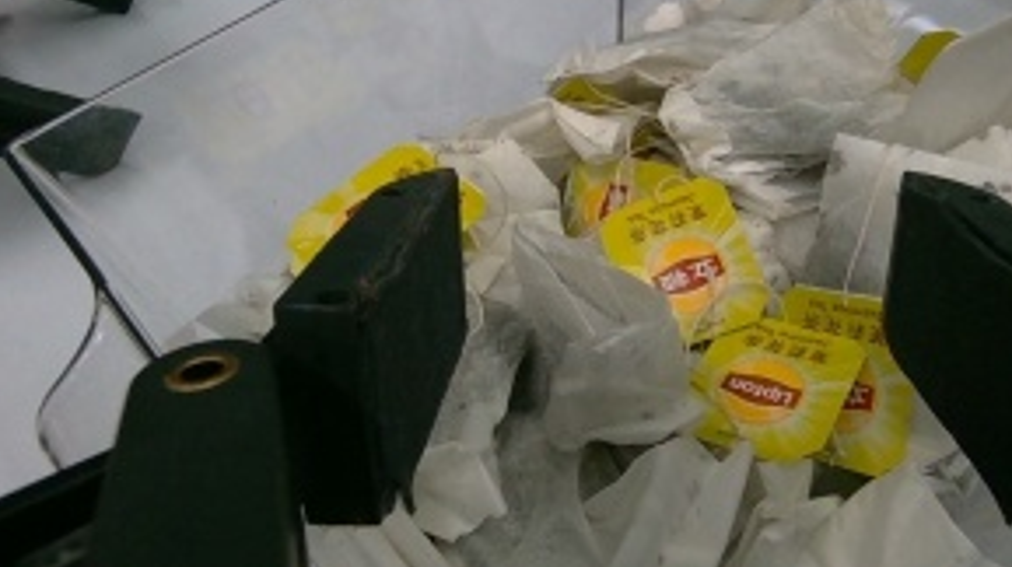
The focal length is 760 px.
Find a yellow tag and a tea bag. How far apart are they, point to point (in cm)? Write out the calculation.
Yellow tag: at (674, 239), depth: about 15.7 cm
Tea bag: at (614, 362), depth: about 10.6 cm
Difference in the image plane: about 1.9 cm
Depth difference = 15.7 - 10.6 = 5.1 cm
Distance = sqrt(difference in the image plane^2 + depth difference^2) = sqrt(1.9^2 + 5.1^2) = 5.4 cm
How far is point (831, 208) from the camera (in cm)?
15.0
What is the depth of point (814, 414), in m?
0.129
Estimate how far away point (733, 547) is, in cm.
11.5
